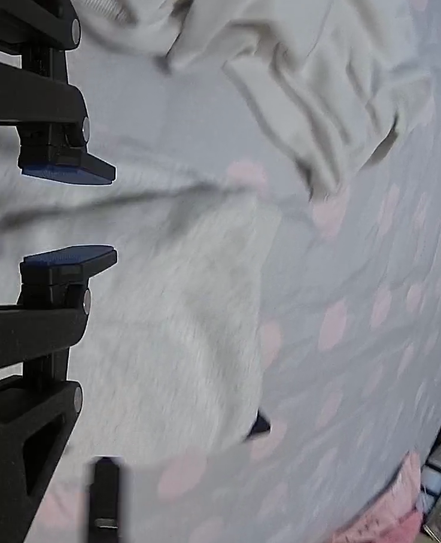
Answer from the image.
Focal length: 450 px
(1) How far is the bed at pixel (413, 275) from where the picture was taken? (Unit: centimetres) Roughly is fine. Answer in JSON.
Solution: {"answer_cm": 76}
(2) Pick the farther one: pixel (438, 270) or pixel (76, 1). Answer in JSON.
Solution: {"answer": "pixel (438, 270)"}
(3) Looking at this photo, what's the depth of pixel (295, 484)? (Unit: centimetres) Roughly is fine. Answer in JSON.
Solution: {"answer_cm": 74}
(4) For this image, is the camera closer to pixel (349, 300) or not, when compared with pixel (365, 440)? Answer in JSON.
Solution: {"answer": true}
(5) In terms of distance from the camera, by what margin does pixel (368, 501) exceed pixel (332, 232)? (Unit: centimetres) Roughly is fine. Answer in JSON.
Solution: {"answer_cm": 67}
